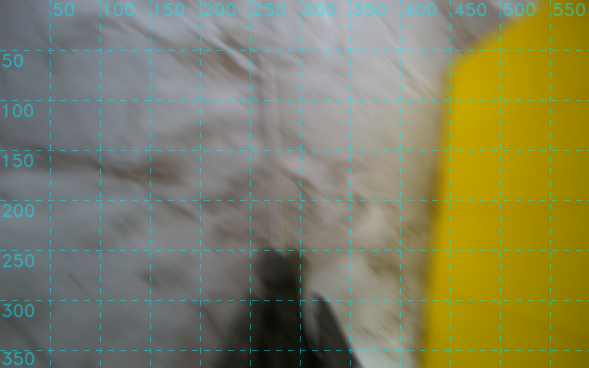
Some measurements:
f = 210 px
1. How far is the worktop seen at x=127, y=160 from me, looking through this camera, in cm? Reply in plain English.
Its depth is about 8.8 centimetres.
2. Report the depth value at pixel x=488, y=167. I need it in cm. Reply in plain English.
Approximately 10.9 centimetres.
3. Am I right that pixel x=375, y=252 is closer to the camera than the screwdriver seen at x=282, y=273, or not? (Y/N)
N.
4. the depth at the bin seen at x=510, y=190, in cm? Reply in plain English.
The depth is 9.7 centimetres.
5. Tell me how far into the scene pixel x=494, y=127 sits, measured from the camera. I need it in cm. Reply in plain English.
Estimated at 11.1 centimetres.
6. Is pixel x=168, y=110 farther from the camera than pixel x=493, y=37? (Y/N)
N.
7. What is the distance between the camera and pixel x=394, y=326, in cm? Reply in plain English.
11.9 centimetres from the camera.
